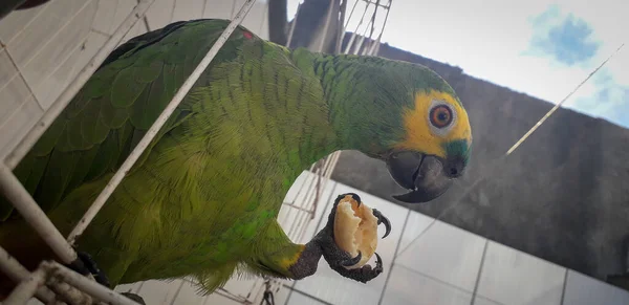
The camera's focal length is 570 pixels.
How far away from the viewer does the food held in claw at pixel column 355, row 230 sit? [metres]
0.305 m

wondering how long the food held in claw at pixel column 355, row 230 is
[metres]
0.038 m

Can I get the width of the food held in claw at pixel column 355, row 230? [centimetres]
2.4 cm

